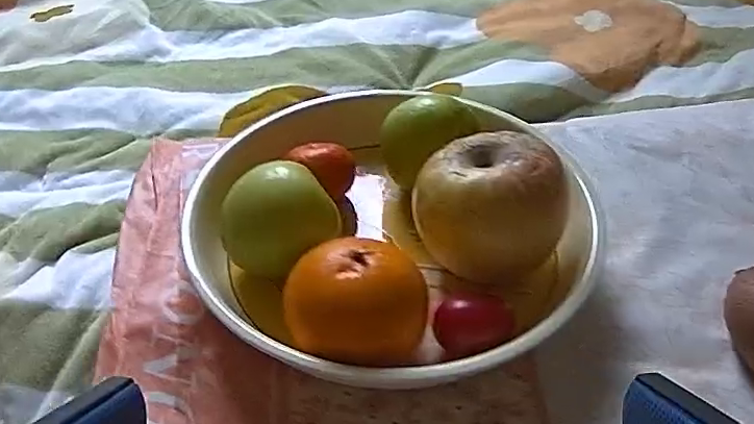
To nest the red tomato seen at (x=471, y=323) onto the green fruit seen at (x=274, y=215), which horizontal direction must the red tomato seen at (x=471, y=323) move as the camera sees it: right or left? -> Left
If the image is cropped to the columns between its left edge and the red tomato seen at (x=471, y=323)'s center, is the green fruit seen at (x=274, y=215)'s center inside the crop? -> Yes
